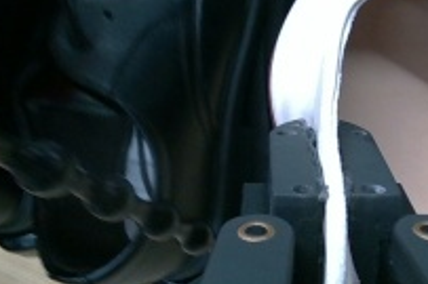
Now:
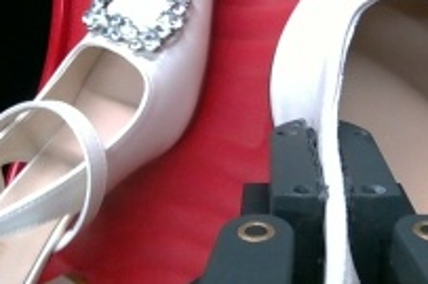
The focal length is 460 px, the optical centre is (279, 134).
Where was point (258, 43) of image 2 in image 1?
out of view
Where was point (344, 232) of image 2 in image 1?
moved
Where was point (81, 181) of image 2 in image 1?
out of view
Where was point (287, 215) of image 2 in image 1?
on the gripper
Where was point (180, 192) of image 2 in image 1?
out of view
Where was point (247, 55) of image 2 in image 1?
out of view
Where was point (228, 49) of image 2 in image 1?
out of view
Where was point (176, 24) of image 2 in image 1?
out of view
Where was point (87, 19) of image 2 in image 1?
out of view
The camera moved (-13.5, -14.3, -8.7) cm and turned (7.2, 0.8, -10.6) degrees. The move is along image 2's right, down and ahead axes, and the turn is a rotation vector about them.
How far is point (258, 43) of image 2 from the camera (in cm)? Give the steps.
Match in image 1: out of view, so can't triangulate
Depth: about 23.7 cm
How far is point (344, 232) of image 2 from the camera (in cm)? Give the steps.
Match in image 1: it moved, so can't triangulate
Depth: about 8.1 cm
